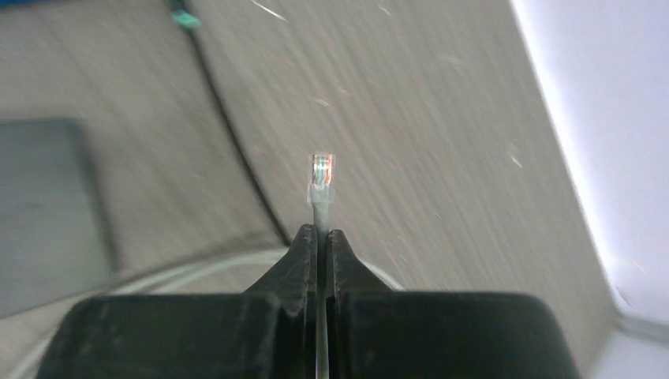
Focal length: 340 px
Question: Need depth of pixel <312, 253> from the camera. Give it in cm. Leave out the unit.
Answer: 10.9

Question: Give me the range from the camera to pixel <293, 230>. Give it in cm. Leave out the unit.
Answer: 28.6

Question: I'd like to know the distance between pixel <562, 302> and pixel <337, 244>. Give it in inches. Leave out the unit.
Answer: 21.4

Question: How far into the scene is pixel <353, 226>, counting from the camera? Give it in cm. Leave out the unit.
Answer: 31.6

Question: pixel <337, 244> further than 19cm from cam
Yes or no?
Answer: no

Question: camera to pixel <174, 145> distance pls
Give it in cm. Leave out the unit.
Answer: 23.9

